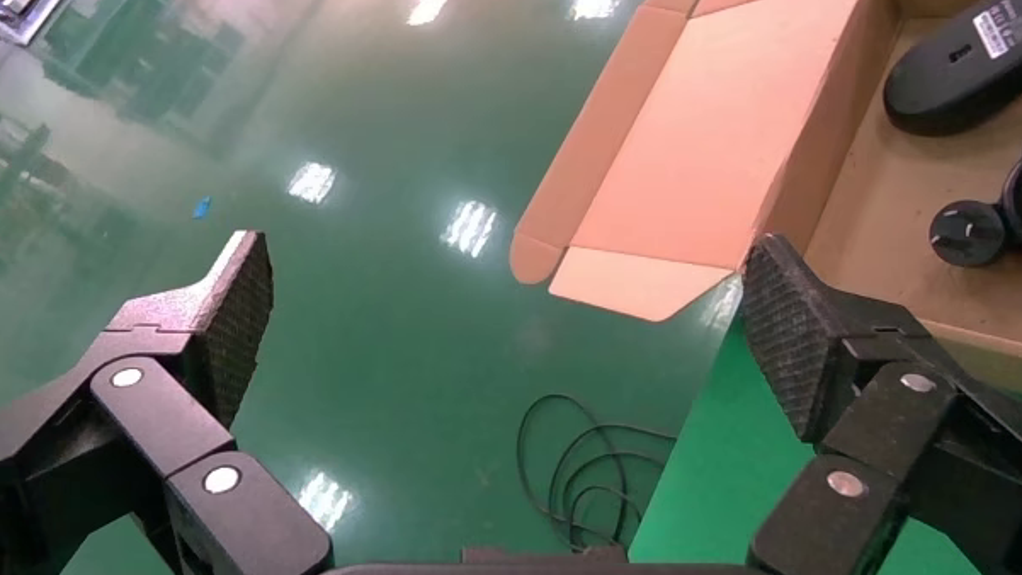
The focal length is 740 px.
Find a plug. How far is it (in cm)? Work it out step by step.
Location: (968, 68)
Opposite edges: (953, 17), (1012, 99)
Size in pixels = √((1012 - 953)² + (99 - 17)²) = 101 px
Real size ≈ 5.8 cm
Depth = focal length × real size / size in pixels = 740 × 5.8 / 101 = 42.5 cm
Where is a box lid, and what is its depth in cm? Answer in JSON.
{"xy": [648, 213], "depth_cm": 51.7}
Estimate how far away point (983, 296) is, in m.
0.391
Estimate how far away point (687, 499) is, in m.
0.433
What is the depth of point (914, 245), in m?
0.426
